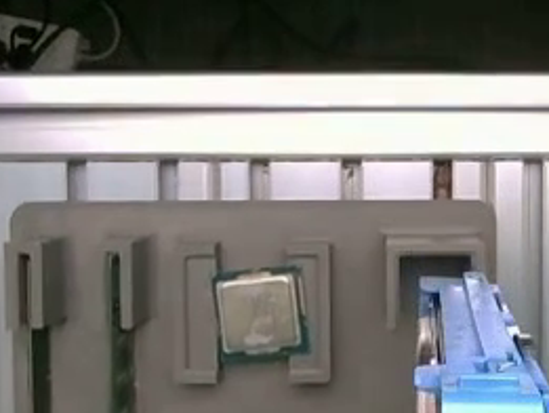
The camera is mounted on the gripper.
Between the spot at pixel <32, 344> and the spot at pixel <411, 9>, what's closest to the camera? Answer in JSON.

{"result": "spot at pixel <32, 344>"}

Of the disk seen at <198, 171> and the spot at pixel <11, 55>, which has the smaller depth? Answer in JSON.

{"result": null}

Any chip in view? Answer in JSON.

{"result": true}

